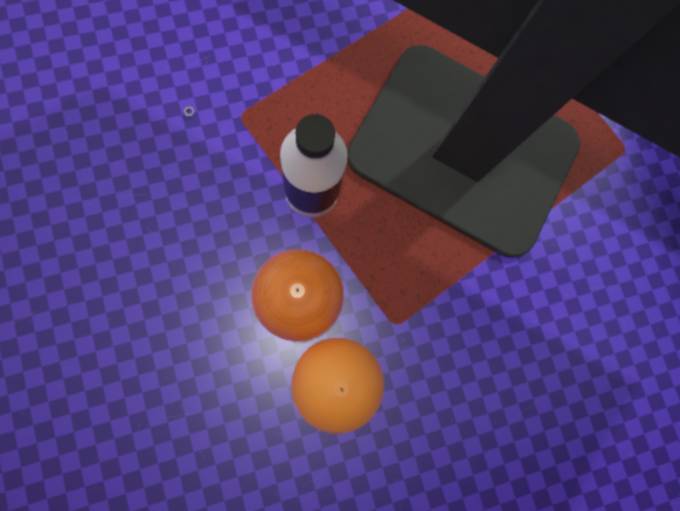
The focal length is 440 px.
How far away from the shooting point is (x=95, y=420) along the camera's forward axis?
40.7cm

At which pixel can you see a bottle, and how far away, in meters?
[313,166], 0.351 meters

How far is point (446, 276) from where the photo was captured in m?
0.46

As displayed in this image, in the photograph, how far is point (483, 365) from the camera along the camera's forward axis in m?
0.45

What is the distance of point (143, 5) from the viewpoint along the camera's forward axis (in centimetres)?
48.8

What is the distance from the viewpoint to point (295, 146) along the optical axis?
0.35 meters

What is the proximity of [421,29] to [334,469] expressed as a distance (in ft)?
1.57

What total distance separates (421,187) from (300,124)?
0.577ft

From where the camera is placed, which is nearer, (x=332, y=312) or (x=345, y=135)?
(x=332, y=312)

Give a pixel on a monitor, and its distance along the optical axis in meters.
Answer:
[529, 94], 0.323 meters

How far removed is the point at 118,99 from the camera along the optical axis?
0.47 m

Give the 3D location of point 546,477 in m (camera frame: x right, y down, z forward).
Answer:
(0.202, 0.217, 0.432)

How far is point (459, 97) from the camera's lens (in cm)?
48.7

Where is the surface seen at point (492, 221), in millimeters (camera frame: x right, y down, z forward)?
(159, -35, 464)

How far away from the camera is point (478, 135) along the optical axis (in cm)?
39.6

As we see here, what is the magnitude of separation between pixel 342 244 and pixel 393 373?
0.453 feet

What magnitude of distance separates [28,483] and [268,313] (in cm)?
27.0

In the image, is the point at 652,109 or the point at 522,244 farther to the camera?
the point at 522,244

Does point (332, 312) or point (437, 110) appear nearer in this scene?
point (332, 312)
